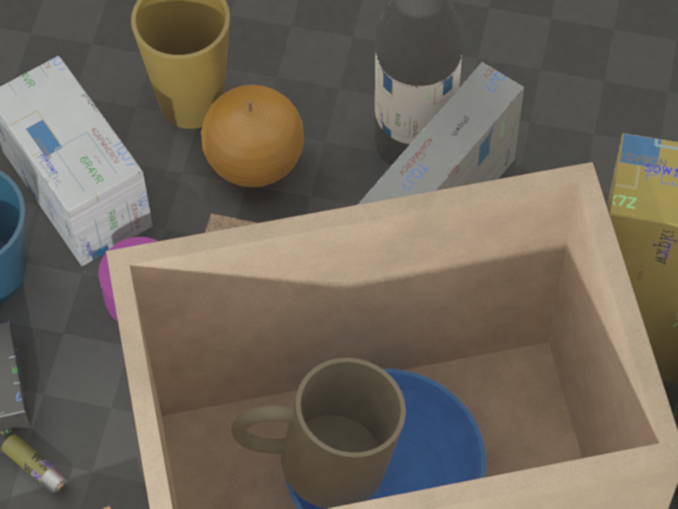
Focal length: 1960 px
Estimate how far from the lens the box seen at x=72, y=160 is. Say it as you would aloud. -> one hundred thirty-seven centimetres
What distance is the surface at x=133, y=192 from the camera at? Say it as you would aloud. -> one hundred thirty-eight centimetres
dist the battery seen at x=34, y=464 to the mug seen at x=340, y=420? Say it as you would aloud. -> twenty-one centimetres
